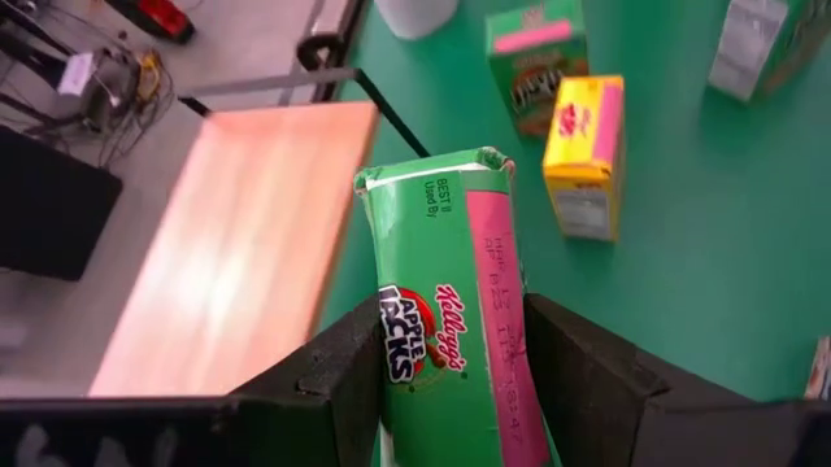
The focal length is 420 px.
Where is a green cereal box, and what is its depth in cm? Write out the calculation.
Pixel: (538, 53)
Opposite edges: (493, 77), (587, 62)
Apparent span = sqrt((587 - 493)**2 + (77 - 62)**2) = 95 px
Physical span ~ 7.1 cm
Depth = focal length * physical span / apparent span = 420 * 7.1 / 95 = 31.4 cm
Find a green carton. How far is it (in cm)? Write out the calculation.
Pixel: (462, 415)
Opposite edges: (382, 319), (521, 306)
Apparent span = sqrt((521 - 382)**2 + (319 - 306)**2) = 140 px
Physical span ~ 3.0 cm
Depth = focal length * physical span / apparent span = 420 * 3.0 / 140 = 9.0 cm
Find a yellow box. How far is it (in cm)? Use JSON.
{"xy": [584, 151], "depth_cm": 25.8}
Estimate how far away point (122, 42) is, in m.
2.978
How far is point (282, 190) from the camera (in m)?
0.326
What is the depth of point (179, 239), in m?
0.357
